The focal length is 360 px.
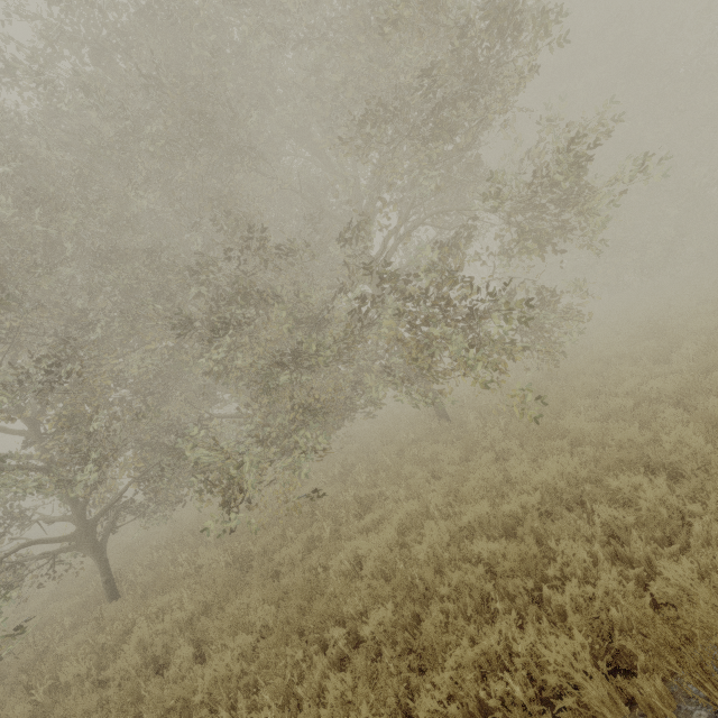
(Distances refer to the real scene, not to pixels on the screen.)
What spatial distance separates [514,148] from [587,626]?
9.89 meters

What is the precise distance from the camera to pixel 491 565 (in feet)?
16.9

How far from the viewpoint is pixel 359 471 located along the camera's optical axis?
962 centimetres

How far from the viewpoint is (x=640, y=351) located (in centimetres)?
1020

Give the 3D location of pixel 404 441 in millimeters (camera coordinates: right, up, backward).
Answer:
(1365, -2476, -10781)

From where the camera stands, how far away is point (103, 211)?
8531 mm

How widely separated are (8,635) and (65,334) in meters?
6.21

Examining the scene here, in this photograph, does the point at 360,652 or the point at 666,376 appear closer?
the point at 360,652

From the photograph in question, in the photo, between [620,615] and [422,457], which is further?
[422,457]

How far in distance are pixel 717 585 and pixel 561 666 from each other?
1.85m

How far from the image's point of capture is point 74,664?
6547mm

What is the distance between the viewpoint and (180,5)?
25.5ft

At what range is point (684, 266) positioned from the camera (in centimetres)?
1636

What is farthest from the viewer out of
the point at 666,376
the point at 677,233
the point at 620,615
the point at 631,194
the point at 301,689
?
the point at 631,194

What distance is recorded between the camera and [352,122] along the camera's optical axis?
9.23 m

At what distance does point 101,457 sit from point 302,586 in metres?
5.03

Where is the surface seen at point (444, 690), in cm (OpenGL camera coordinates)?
(85, -326, -354)

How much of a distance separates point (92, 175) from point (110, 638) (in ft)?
33.2

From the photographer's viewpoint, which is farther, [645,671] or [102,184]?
[102,184]

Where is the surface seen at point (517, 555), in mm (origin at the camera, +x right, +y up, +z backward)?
(1986, -2464, -4492)

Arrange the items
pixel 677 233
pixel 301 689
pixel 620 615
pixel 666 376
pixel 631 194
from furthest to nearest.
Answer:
pixel 631 194, pixel 677 233, pixel 666 376, pixel 301 689, pixel 620 615

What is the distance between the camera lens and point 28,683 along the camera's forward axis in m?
6.77

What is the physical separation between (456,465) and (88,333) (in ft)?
32.5
